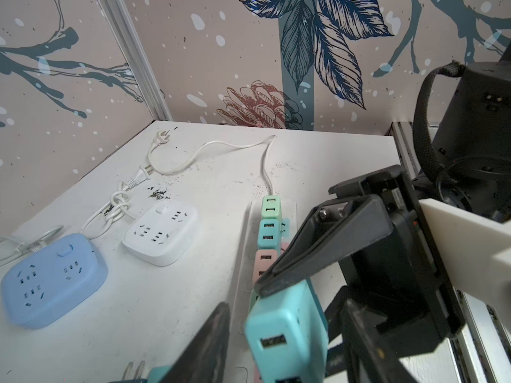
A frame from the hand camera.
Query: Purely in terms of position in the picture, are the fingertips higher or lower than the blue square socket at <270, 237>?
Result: lower
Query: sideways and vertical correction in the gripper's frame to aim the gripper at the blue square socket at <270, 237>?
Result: left: 1.5 centimeters, then down: 8.4 centimeters
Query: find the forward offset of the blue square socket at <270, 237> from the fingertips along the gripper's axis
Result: 15.2 centimeters
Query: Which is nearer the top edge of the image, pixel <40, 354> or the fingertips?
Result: the fingertips
